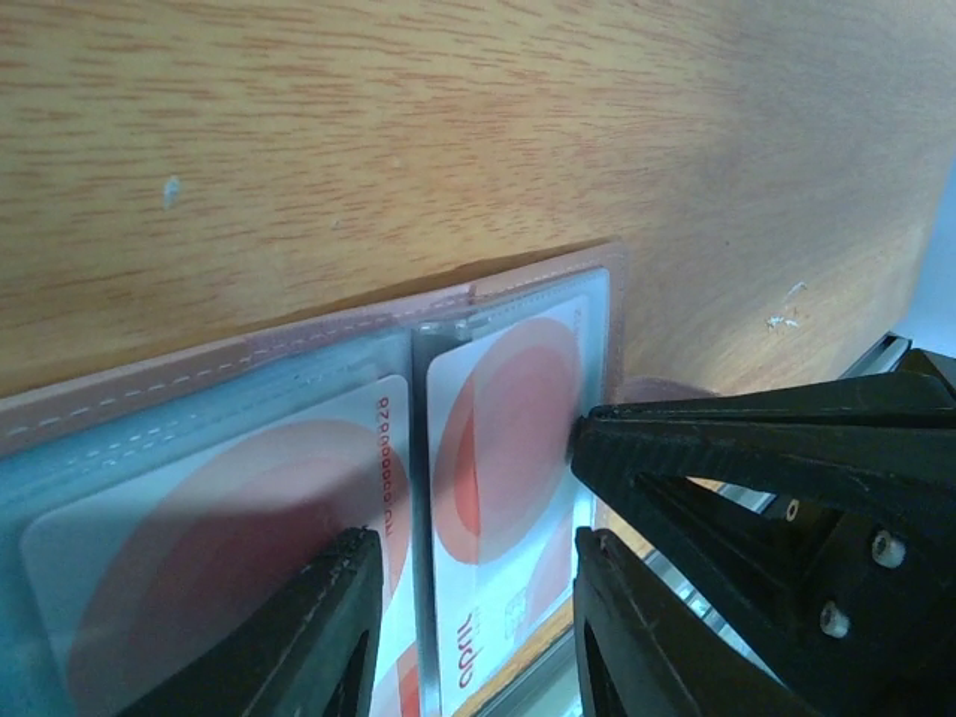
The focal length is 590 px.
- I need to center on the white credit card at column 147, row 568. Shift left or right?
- Left
